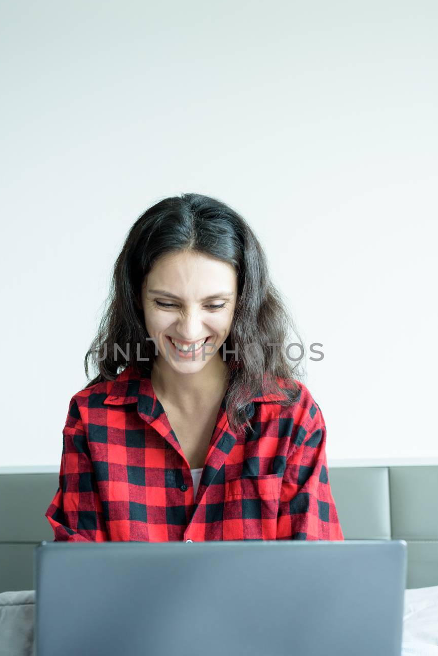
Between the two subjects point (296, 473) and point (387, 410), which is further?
point (387, 410)

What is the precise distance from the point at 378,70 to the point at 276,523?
145 cm

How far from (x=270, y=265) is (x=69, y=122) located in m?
0.77

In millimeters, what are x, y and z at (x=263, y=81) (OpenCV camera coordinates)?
(134, -752, 2264)

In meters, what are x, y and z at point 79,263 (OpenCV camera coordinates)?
(-0.42, -0.19, 2.21)

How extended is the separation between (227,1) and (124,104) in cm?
45

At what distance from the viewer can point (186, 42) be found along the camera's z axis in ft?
7.48

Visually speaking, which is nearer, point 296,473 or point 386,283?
point 296,473

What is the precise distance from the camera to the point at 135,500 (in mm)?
1521

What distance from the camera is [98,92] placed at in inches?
89.8

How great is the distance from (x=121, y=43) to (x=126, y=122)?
25 centimetres

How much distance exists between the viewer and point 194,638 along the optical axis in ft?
2.28

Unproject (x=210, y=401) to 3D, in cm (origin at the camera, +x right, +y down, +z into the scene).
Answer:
(-2, 16, 164)

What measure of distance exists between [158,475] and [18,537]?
0.73 meters

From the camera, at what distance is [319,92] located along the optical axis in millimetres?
2246

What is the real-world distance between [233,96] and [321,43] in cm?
31

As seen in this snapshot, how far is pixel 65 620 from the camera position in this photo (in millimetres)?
693

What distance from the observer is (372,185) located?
2.22 metres

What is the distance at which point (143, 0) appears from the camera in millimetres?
2290

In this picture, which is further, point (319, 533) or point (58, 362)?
point (58, 362)

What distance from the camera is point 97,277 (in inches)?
87.0
